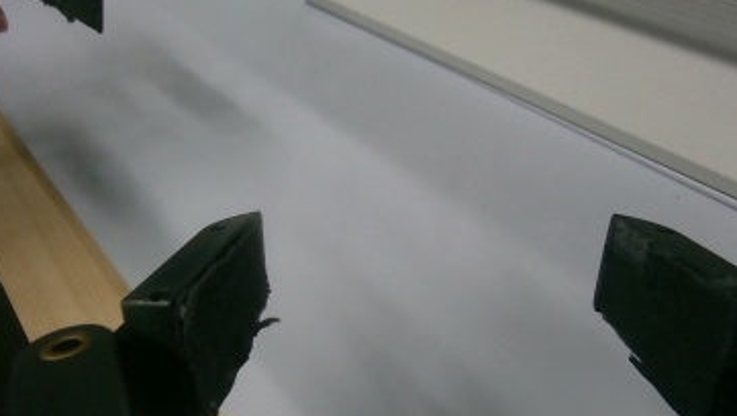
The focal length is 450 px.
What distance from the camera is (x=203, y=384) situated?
0.067 meters

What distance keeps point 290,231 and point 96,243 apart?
0.336 feet

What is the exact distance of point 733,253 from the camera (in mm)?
187

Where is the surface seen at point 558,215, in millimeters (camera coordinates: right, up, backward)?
(92, -4, -210)

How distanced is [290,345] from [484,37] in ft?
0.717

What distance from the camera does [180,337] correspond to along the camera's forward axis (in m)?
0.063

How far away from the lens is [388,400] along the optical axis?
0.557 ft

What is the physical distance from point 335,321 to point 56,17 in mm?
377

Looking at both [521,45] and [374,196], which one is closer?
[374,196]

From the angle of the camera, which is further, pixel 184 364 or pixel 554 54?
pixel 554 54

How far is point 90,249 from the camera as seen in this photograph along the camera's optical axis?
0.831ft

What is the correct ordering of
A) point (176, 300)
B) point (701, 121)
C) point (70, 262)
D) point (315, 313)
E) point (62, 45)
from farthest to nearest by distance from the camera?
point (62, 45)
point (70, 262)
point (701, 121)
point (315, 313)
point (176, 300)

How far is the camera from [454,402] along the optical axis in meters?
0.166

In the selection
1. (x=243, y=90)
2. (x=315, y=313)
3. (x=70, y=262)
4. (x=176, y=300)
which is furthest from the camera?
(x=243, y=90)

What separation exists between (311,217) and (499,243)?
0.307 feet

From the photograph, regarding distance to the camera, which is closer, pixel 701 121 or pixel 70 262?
pixel 701 121

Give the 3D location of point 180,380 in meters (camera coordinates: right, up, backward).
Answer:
(-0.027, -0.025, -0.065)

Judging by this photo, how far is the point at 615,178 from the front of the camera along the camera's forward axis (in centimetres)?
21.9

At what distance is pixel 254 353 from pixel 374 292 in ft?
0.188

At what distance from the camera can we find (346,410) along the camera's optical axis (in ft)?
0.556

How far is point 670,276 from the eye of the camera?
2.84 inches

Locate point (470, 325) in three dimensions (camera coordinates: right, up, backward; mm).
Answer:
(43, -49, -183)

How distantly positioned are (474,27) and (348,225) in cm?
16.4
